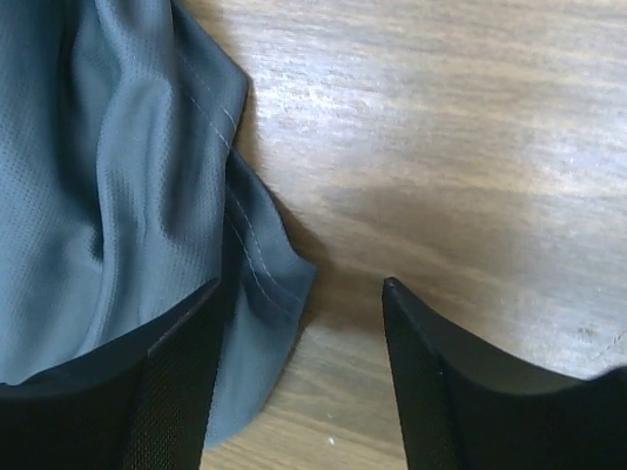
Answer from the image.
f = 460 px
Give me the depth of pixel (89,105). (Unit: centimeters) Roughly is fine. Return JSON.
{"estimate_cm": 16}
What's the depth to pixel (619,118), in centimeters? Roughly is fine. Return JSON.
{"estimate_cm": 12}
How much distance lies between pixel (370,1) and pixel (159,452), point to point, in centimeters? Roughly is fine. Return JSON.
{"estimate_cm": 13}
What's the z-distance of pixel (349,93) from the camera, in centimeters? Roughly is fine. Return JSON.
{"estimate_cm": 14}
